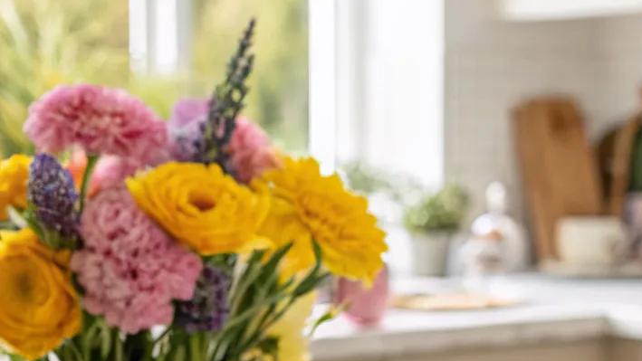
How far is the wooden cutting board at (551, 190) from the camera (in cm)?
399.2
